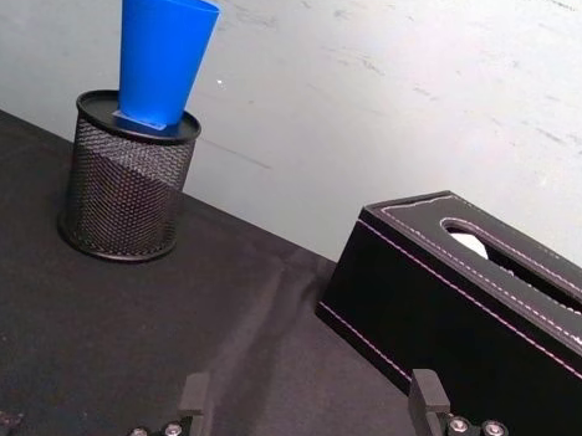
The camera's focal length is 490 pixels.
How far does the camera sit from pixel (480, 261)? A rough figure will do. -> About 31 centimetres
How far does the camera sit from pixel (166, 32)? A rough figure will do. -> About 30 centimetres
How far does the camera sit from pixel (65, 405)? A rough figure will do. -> About 23 centimetres
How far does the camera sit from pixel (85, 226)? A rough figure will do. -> About 33 centimetres
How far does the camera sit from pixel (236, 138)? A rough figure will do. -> About 72 centimetres
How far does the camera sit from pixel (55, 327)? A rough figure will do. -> About 27 centimetres
